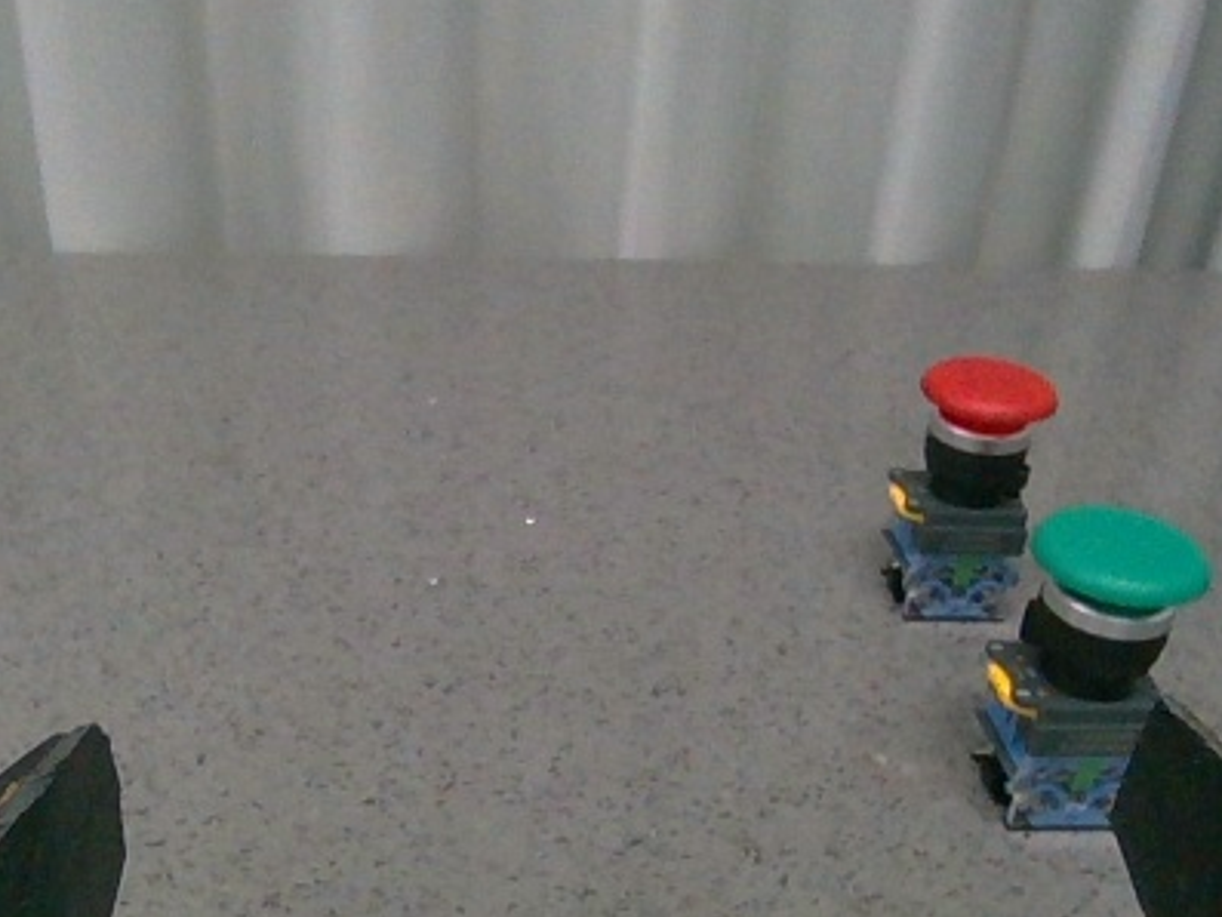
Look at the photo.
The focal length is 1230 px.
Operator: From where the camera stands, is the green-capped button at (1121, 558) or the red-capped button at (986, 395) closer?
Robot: The green-capped button.
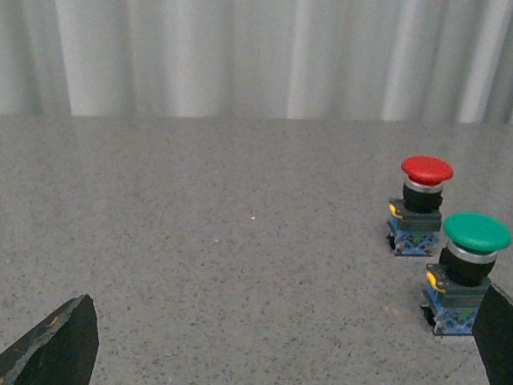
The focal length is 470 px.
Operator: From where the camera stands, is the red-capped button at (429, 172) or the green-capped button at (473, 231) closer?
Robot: The green-capped button.
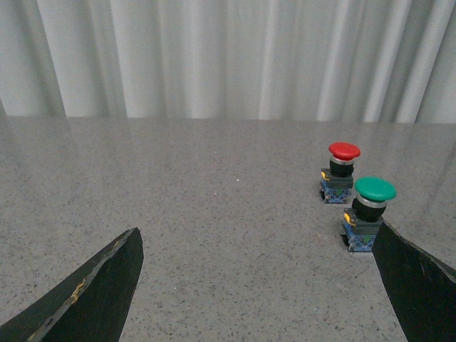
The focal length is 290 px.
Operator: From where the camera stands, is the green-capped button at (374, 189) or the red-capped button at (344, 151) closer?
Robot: The green-capped button.
